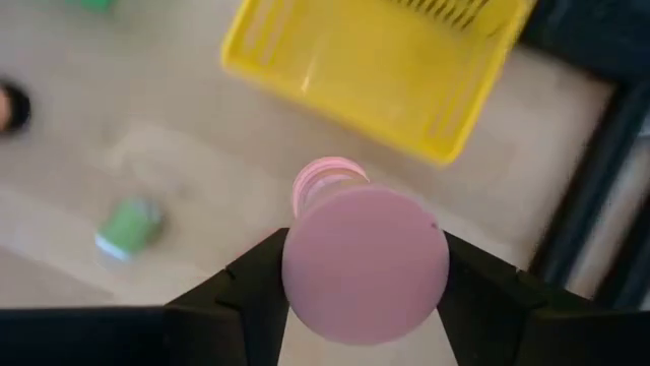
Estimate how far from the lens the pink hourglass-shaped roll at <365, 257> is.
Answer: Around 8.3 centimeters
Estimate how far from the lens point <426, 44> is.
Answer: Around 23.6 centimeters
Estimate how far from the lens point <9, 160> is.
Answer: Around 24.9 centimeters
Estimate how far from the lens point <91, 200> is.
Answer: Around 24.9 centimeters
